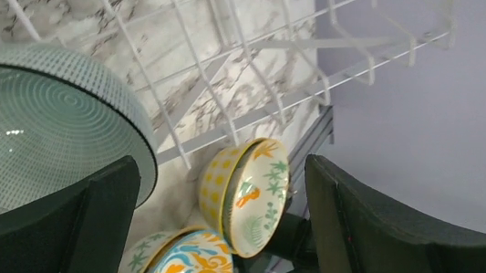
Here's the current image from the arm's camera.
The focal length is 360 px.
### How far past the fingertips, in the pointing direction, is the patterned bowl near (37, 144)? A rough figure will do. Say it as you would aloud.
forty-eight millimetres

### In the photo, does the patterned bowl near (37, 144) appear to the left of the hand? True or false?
true

